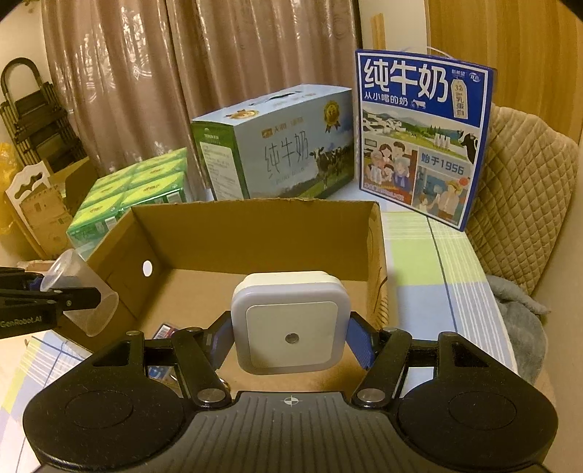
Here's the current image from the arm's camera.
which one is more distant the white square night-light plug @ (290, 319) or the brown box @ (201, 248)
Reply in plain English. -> As for the white square night-light plug @ (290, 319) and the brown box @ (201, 248), the farther away is the brown box.
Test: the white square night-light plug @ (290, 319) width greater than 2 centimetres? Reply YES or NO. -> YES.
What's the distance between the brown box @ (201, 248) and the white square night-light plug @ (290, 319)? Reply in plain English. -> The direct distance between the brown box @ (201, 248) and the white square night-light plug @ (290, 319) works out to 27.8 centimetres.
